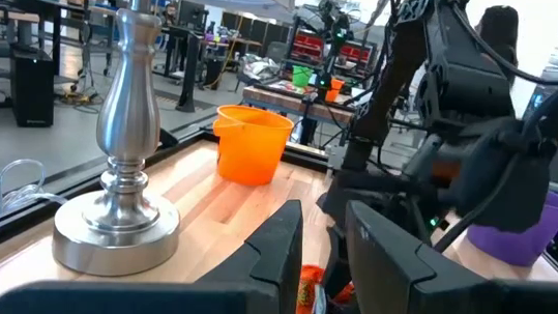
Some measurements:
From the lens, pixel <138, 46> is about 33 centimetres away.
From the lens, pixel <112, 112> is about 33 centimetres away.
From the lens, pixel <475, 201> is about 23 centimetres away.
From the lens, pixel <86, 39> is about 442 centimetres away.
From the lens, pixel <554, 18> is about 361 centimetres away.
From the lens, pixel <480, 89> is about 29 centimetres away.
